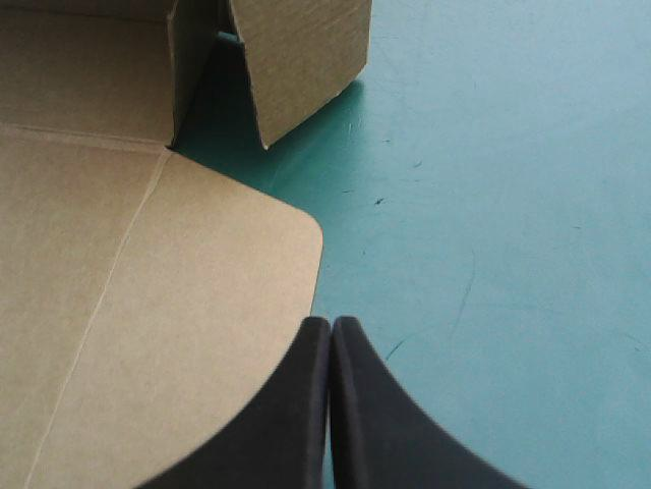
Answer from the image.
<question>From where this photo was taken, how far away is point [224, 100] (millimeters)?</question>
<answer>Close to 301 millimeters.</answer>
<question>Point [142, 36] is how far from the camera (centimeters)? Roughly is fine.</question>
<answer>Roughly 32 centimeters from the viewpoint.</answer>
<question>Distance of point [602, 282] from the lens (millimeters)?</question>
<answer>Approximately 246 millimeters.</answer>
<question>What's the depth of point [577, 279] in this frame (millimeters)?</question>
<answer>Approximately 247 millimeters.</answer>
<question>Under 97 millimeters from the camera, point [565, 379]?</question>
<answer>no</answer>
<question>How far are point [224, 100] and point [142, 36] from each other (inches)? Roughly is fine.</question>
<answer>~3 inches</answer>
